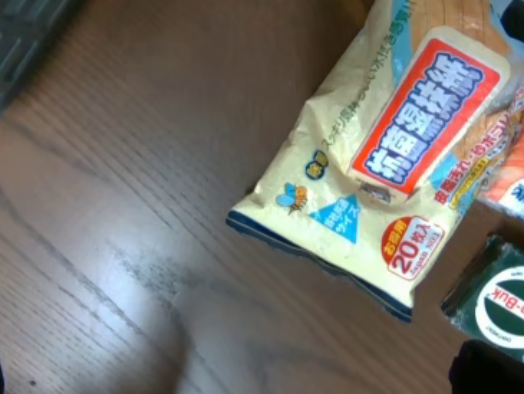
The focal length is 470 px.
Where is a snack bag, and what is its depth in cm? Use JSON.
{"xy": [474, 30], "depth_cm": 23.9}
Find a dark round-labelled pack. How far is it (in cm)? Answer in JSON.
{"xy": [516, 304], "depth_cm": 28.8}
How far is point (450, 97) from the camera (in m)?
0.253
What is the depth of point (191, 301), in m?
0.334
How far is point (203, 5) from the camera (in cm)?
29.9
